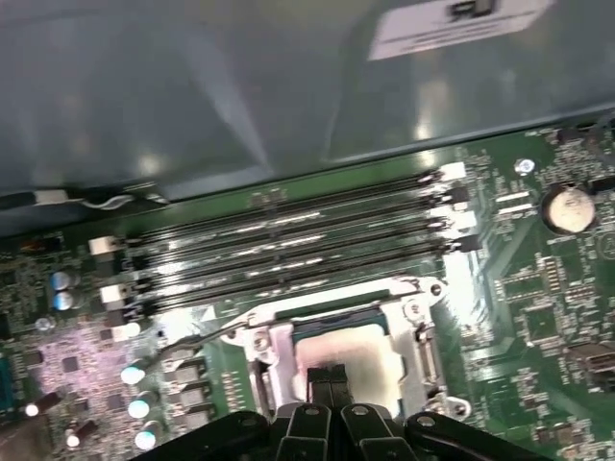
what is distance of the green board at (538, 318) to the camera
17.3 cm.
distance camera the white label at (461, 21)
6.3 cm.
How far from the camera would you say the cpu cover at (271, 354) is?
16.9 cm.
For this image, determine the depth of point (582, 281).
17.4 cm.
